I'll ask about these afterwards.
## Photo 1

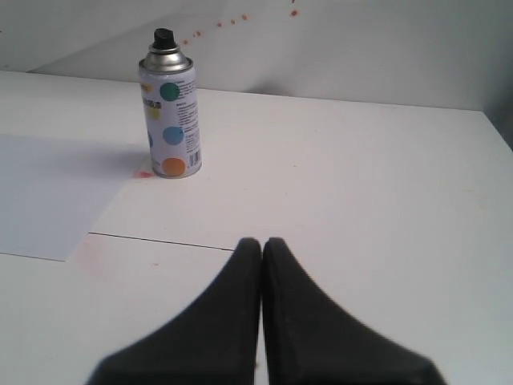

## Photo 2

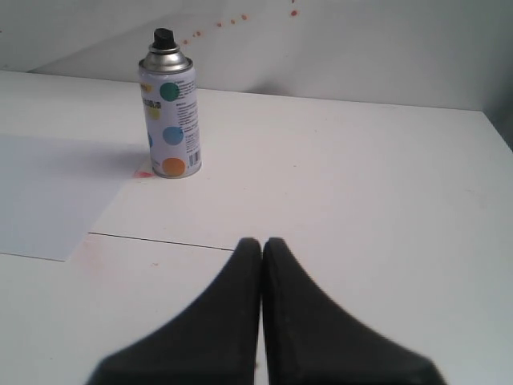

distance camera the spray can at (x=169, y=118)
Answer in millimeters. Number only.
439
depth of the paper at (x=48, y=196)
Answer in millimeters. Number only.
445
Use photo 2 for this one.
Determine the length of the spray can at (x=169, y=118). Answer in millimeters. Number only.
170
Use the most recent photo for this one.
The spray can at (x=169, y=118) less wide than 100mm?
yep
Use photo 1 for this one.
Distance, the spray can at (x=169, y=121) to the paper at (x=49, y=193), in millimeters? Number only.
159
